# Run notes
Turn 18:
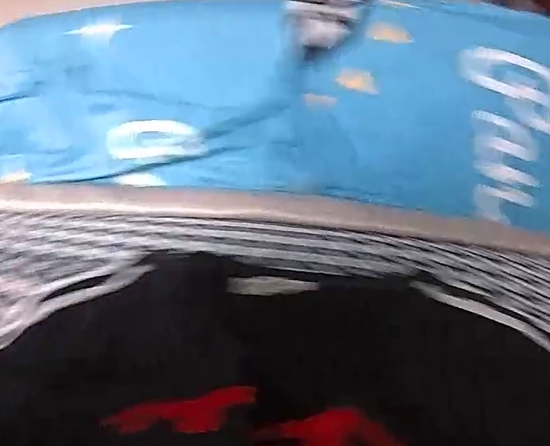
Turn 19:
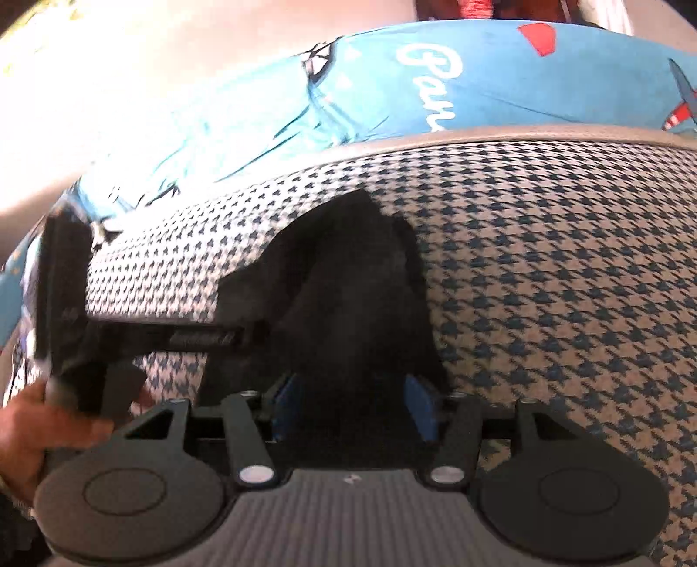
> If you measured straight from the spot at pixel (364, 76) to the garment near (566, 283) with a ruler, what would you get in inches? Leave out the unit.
15
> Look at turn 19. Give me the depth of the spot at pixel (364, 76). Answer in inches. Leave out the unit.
15
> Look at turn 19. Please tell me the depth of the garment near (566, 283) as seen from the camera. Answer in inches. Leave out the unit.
8
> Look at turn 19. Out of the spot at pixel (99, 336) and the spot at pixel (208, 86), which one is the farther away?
spot at pixel (208, 86)
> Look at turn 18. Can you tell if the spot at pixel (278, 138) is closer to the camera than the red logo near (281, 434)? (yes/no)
No
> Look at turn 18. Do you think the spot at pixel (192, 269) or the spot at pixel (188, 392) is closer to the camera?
spot at pixel (188, 392)
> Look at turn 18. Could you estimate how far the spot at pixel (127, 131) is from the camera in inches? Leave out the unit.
20
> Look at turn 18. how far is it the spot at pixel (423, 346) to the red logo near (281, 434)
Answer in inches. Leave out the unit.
4
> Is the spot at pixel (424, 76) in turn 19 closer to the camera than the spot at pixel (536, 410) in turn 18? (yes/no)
No
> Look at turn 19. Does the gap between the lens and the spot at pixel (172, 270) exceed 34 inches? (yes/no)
No
